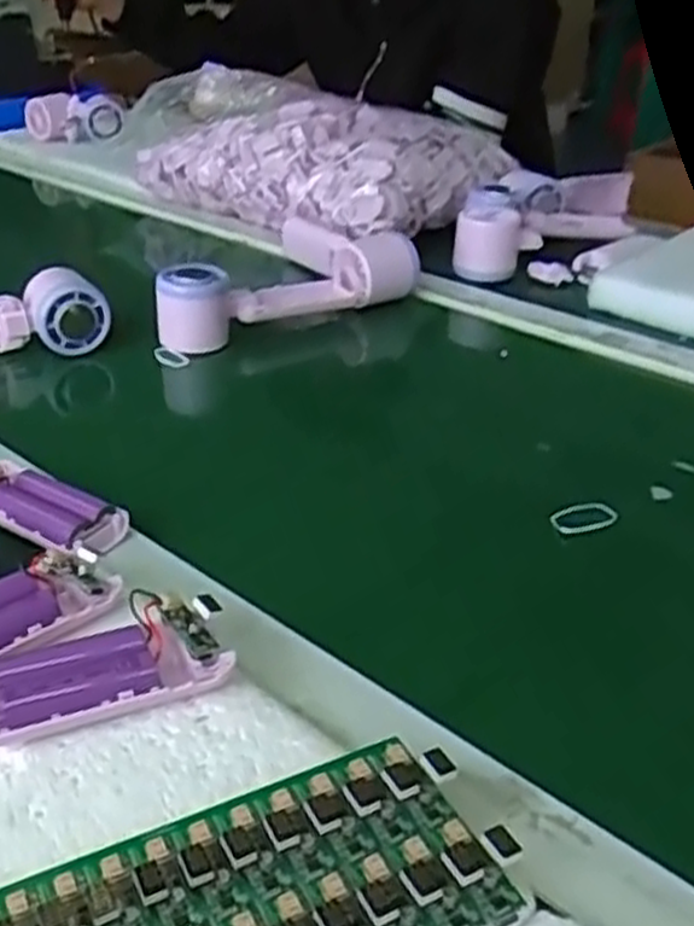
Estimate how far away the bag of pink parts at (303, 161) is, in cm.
101.5
